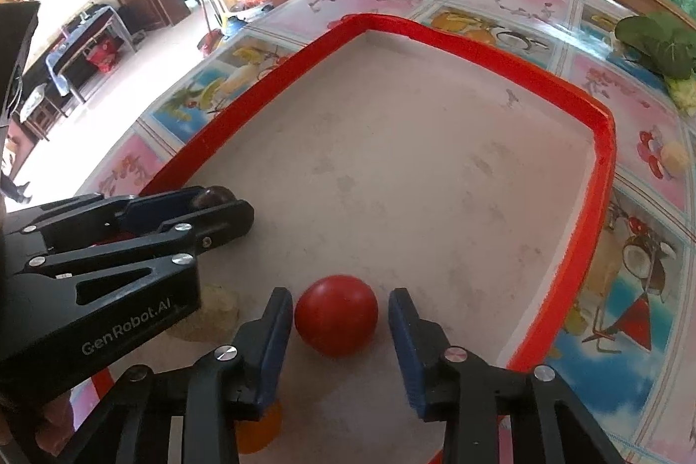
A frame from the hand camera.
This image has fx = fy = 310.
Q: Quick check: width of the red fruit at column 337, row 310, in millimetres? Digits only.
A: 31
